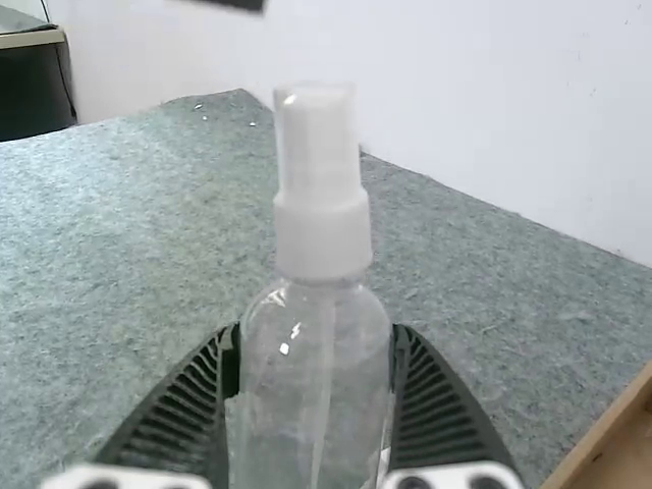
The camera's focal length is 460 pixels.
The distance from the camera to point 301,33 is 0.556 m.
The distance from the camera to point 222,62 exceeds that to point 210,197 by 0.279 m.
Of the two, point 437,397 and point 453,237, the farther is point 453,237.
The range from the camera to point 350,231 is 0.102 m.
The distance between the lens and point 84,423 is 0.237 m.
